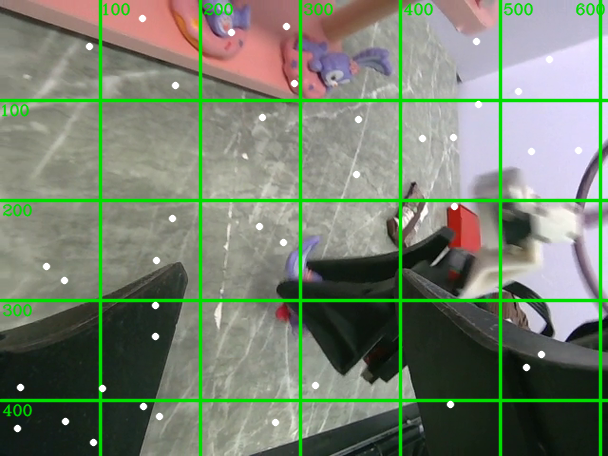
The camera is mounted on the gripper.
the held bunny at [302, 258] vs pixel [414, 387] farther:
held bunny at [302, 258]
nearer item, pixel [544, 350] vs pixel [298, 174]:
pixel [544, 350]
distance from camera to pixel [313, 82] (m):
0.332
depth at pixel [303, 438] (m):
0.363
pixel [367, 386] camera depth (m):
0.453
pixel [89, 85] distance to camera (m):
0.239
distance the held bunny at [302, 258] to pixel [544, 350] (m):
0.249
